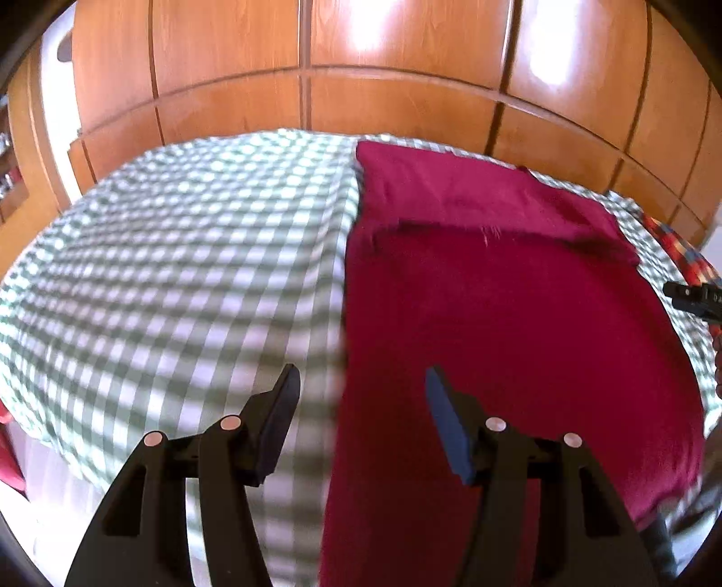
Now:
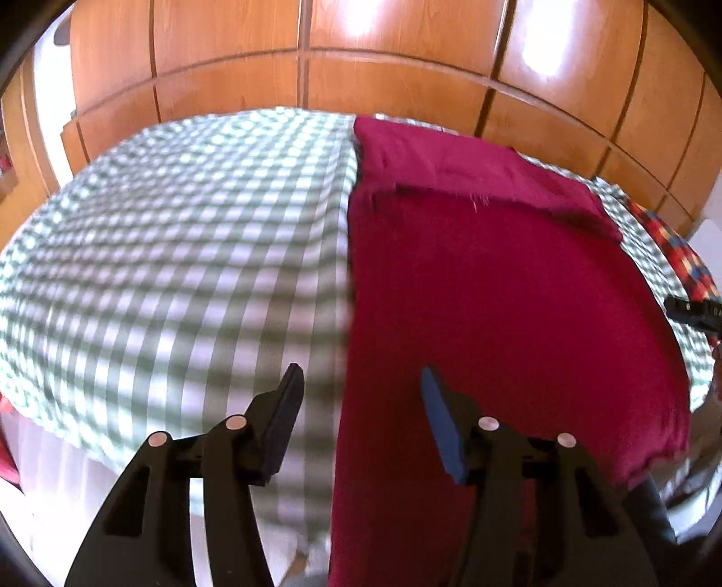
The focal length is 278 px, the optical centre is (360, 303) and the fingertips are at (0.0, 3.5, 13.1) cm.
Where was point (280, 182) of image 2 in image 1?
[277, 216]
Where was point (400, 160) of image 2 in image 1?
[404, 191]
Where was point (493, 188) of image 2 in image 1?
[505, 218]
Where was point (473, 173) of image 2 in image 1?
[483, 203]
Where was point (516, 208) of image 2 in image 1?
[529, 238]
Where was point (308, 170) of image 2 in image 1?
[307, 203]
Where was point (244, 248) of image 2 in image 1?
[235, 296]
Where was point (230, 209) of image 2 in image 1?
[224, 249]
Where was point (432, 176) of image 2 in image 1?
[439, 209]
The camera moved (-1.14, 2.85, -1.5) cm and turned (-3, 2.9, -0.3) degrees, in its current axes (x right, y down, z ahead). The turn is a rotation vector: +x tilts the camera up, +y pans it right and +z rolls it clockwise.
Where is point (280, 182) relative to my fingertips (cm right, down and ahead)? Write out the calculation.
Same point in image 1: (277, 216)
Lens distortion: too large to triangulate
Depth by eye ≈ 27.5 cm
Right of the camera ≈ -8.7 cm
Down from the camera ≈ -13.3 cm
Offset = (right, down, depth) - fingertips = (-8.7, -13.3, 27.5) - (0.0, 3.5, 13.1) = (-8.7, -16.8, 14.4) cm
Between the fingers? no
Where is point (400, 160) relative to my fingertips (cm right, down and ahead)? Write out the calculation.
Same point in image 1: (404, 191)
Lens distortion: too large to triangulate
Depth by eye ≈ 27.5 cm
Right of the camera ≈ 4.4 cm
Down from the camera ≈ -15.8 cm
Offset = (right, down, depth) - fingertips = (4.4, -15.8, 27.5) - (0.0, 3.5, 13.1) = (4.4, -19.3, 14.4) cm
Between the fingers? no
